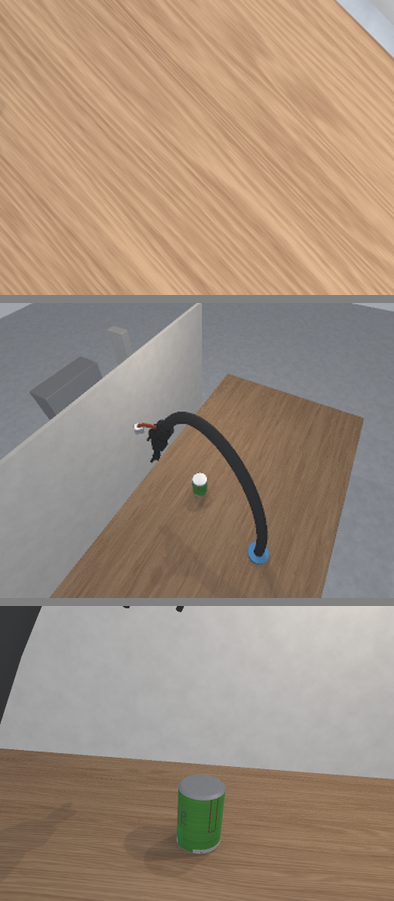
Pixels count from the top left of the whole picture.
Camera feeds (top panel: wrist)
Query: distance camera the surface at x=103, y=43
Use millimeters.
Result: 473
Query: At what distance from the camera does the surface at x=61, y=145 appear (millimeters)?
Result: 475
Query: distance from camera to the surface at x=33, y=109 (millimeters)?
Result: 476
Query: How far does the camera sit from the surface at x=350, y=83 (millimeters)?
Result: 461
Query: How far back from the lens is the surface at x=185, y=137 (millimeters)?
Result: 469
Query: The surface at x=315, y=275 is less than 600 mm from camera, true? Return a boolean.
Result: True
